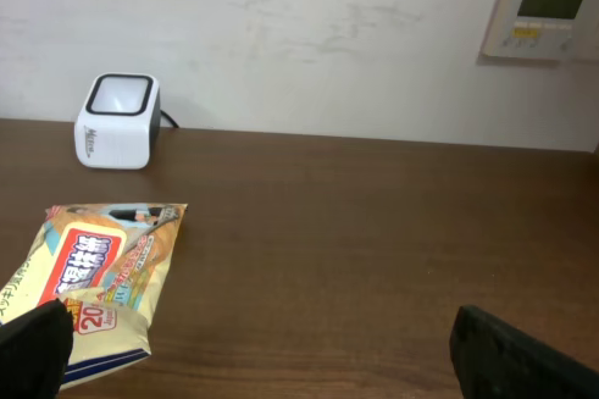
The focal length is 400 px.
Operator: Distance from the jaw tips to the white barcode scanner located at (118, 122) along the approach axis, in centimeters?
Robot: 38.7 centimeters
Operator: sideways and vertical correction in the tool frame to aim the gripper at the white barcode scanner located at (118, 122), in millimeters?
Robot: left by 172 millimeters; down by 65 millimeters
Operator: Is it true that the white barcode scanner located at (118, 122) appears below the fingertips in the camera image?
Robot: no
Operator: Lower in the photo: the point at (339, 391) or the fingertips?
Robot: the point at (339, 391)
